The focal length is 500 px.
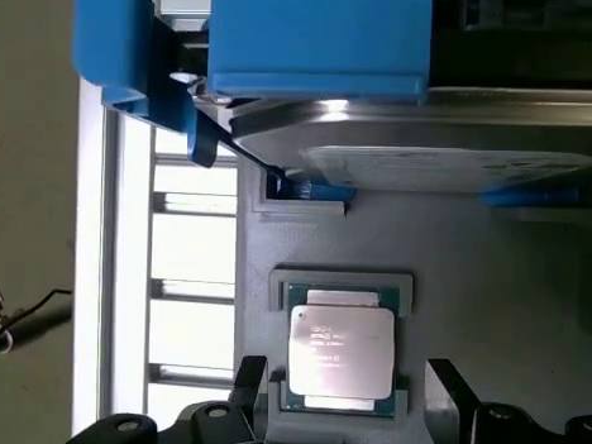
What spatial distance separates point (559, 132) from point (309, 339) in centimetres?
14.6

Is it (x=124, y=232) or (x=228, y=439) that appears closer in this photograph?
(x=228, y=439)

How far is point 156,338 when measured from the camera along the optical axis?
0.228 m

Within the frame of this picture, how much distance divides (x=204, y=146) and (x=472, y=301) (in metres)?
0.152

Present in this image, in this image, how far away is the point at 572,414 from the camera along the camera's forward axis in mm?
199

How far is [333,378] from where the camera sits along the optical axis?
19.6 cm

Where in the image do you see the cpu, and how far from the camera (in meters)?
(340, 351), 0.196 meters

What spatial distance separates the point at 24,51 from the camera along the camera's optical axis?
1122 millimetres

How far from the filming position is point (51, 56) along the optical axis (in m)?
1.111

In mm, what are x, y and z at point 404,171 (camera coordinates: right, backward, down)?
(28, -130, -13)

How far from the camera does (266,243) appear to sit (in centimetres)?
21.1

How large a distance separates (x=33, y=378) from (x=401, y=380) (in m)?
1.169

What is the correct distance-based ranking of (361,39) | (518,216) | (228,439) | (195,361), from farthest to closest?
(195,361) → (518,216) → (228,439) → (361,39)

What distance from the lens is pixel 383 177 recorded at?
150 millimetres

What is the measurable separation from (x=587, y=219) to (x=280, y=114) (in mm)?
140

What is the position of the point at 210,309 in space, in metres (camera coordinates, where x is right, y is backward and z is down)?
(-0.038, -0.224, 0.039)

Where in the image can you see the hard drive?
(449, 165)

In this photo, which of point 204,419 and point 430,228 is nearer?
point 204,419

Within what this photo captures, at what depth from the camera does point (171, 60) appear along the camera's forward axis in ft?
0.207
